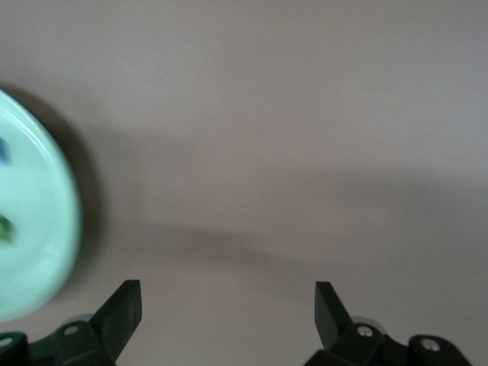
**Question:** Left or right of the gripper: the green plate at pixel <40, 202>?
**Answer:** left

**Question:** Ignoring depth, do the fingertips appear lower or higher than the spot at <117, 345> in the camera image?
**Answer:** higher

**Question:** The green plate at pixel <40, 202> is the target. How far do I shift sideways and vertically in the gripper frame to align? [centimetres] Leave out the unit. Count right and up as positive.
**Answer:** [-16.2, 4.2]

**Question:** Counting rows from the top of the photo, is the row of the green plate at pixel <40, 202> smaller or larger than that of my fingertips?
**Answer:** smaller

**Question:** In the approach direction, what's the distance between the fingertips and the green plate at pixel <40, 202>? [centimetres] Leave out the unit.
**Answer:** 8.3

